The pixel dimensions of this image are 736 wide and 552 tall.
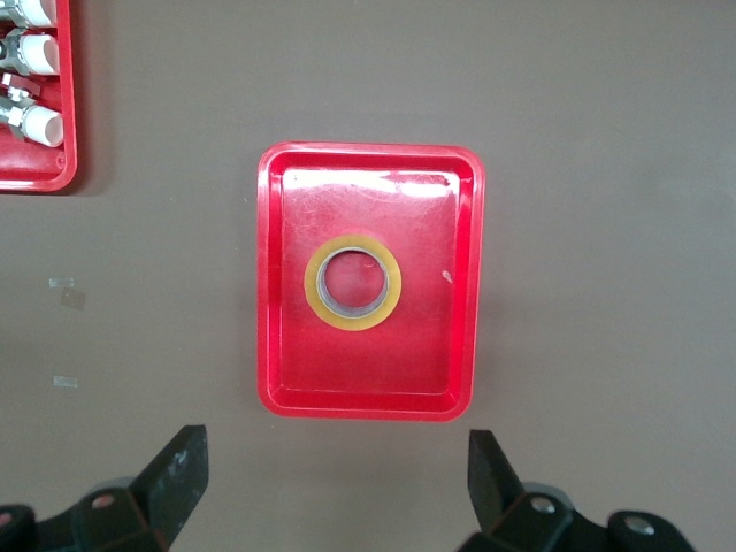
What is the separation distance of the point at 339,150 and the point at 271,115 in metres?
0.100

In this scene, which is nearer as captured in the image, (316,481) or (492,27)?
(492,27)

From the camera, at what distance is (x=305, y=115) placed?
0.542 m

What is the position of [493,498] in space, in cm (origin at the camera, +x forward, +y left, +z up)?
(11.8, -3.3, -5.9)

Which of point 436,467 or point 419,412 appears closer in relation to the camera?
point 419,412

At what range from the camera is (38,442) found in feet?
1.945

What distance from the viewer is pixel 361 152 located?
0.522 m

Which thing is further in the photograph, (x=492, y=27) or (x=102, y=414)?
(x=102, y=414)

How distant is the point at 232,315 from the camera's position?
0.571m

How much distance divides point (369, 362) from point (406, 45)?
394 mm

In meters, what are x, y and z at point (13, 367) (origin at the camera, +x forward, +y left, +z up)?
(0.581, 0.471, -0.118)

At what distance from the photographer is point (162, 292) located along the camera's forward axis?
0.568 meters

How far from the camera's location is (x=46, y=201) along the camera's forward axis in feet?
1.823

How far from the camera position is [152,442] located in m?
0.592

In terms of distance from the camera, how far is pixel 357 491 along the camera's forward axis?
0.597 metres

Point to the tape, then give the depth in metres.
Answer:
(353,322), 0.519 metres

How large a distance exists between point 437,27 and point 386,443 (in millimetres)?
526

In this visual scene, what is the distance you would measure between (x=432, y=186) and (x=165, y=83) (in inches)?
13.81

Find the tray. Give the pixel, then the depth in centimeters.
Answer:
(426,346), 57.4 centimeters
